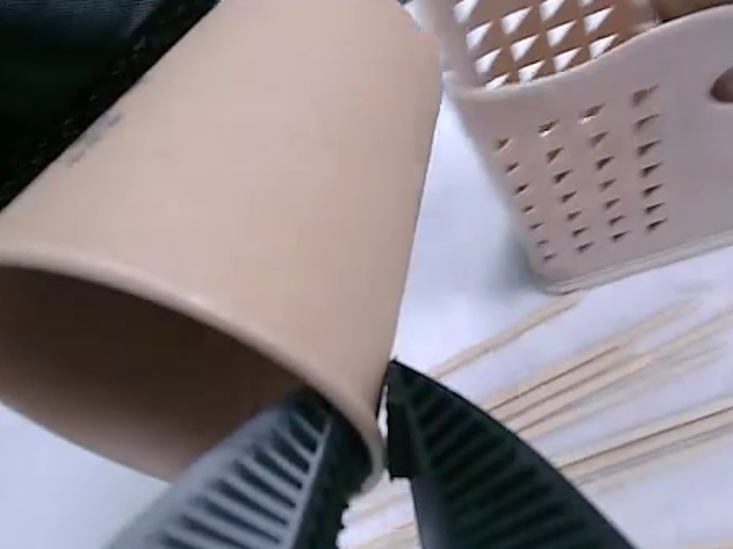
[INFO] nearer to lens (pixel (90,476) / pixel (553,316)): pixel (553,316)
[INFO] farther object (pixel (77,458) | pixel (598,164)): pixel (77,458)
[INFO] pixel (242,497)-pixel (566,446) closer to camera: pixel (242,497)
[INFO] pixel (688,495) depth: 11.8 in
